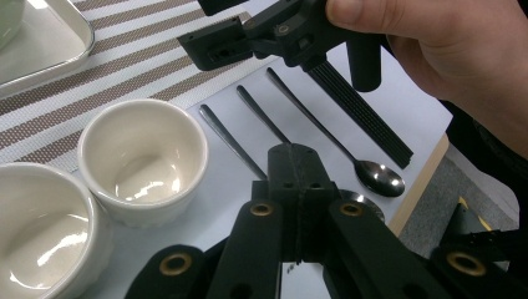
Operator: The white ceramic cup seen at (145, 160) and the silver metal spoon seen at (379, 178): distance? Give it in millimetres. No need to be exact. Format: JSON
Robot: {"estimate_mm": 213}
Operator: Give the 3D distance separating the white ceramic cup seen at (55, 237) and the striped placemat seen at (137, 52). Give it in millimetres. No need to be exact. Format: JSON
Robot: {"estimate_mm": 162}
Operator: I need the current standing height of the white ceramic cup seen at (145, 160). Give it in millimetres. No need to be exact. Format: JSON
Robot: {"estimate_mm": 69}
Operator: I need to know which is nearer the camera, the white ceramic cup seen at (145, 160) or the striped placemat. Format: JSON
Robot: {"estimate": "white ceramic cup"}
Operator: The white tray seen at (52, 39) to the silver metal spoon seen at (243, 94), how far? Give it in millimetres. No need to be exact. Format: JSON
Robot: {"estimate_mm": 160}
